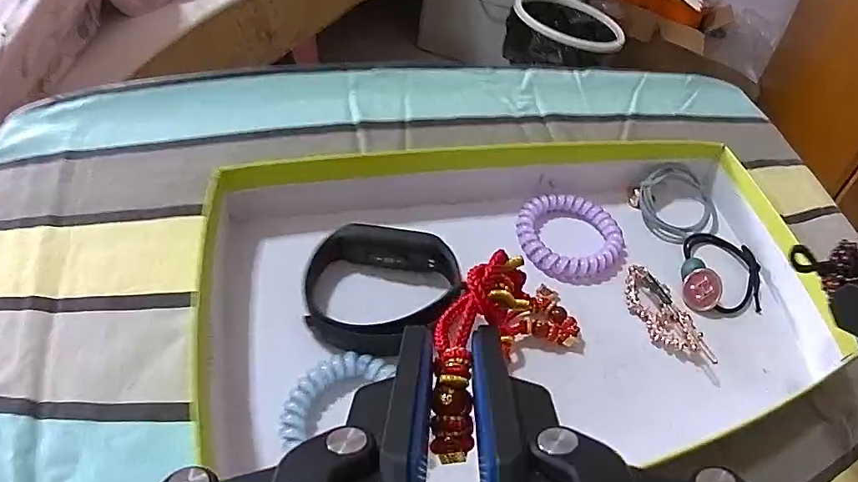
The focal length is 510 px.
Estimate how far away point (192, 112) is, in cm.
27.0
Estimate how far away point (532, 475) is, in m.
0.075
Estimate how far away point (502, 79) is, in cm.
33.6
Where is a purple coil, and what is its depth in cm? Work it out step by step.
Pixel: (574, 270)
Endpoints: (526, 204), (611, 270)
Size in the image = sqrt((611 - 526)^2 + (270 - 204)^2) = 108 px
True size ≈ 5.3 cm
Distance from the camera = focal length * true size / size in the image = 510 * 5.3 / 108 = 25.0 cm
